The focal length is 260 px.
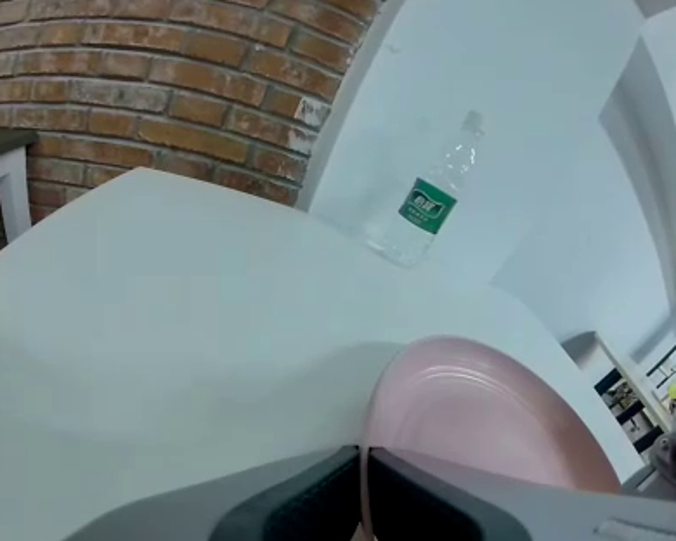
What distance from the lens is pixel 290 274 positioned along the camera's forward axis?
24.5cm

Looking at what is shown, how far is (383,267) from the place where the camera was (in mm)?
351

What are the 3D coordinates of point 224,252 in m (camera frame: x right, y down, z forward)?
(-0.103, -0.019, 0.235)

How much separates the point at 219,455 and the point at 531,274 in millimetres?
900

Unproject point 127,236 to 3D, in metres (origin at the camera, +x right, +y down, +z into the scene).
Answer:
(-0.180, -0.036, 0.198)

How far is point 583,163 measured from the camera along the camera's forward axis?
525mm

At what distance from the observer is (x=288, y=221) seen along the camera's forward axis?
35.6cm

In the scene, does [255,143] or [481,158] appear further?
[255,143]

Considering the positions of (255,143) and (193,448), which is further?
(255,143)

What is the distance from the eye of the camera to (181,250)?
0.212 metres

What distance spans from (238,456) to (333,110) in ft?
1.745

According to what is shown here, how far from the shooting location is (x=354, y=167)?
386mm

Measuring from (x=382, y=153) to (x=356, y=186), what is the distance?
62 millimetres

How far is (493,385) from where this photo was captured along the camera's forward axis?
7.03 inches

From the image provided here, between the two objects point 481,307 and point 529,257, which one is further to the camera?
point 529,257

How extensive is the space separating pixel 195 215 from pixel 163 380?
0.204m

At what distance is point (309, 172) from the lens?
19.89 inches
